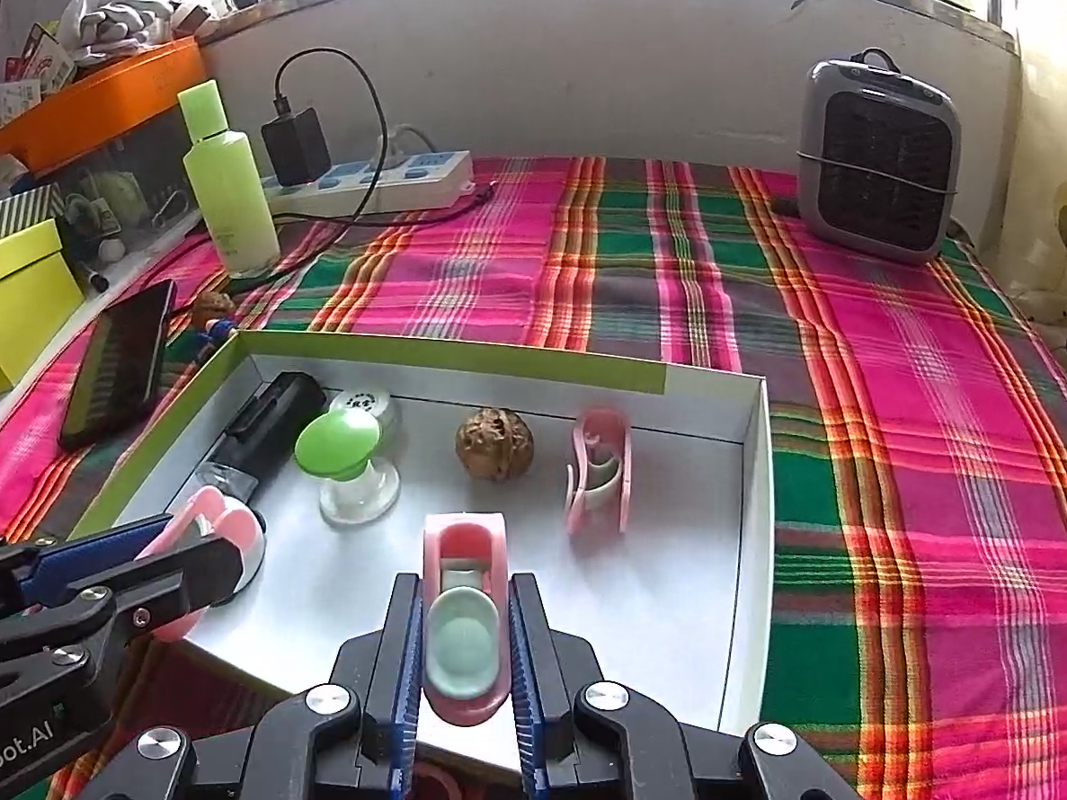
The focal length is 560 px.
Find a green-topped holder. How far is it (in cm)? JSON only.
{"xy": [342, 448], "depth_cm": 19.5}
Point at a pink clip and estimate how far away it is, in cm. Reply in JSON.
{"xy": [602, 471], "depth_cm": 19.0}
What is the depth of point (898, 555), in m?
0.154
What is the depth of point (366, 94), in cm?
52.1
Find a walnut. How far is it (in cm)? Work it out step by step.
Pixel: (494, 444)
Edge pixels: (455, 444), (534, 444)
Size in pixels = 534 - 455 = 79 px
True size ≈ 2.9 cm
Distance from the camera = focal length · true size / size in pixels = 560 · 2.9 / 79 = 20.6 cm
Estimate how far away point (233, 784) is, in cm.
6.3
